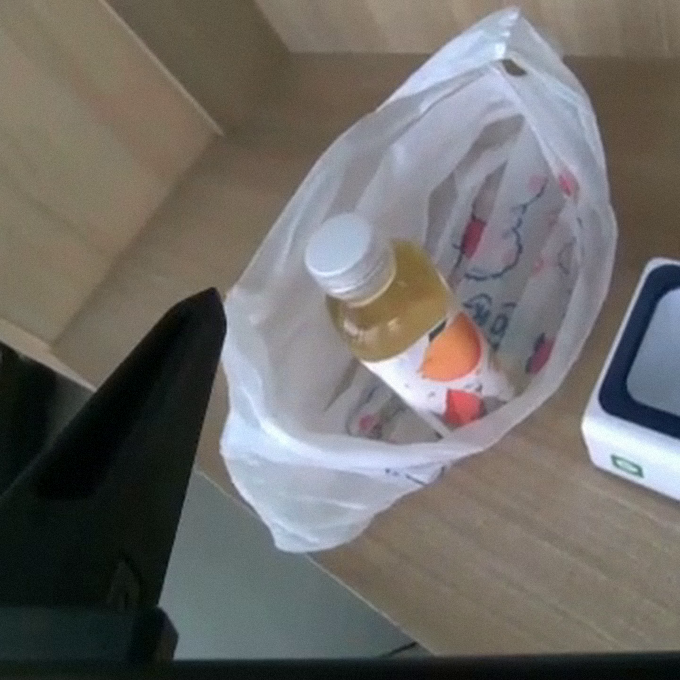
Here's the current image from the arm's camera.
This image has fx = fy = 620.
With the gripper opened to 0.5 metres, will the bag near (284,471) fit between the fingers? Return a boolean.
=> true
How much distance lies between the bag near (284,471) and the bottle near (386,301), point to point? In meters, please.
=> 0.15 metres
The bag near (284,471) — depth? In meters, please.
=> 0.39 metres
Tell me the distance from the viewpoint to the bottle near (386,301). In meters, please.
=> 0.29 metres
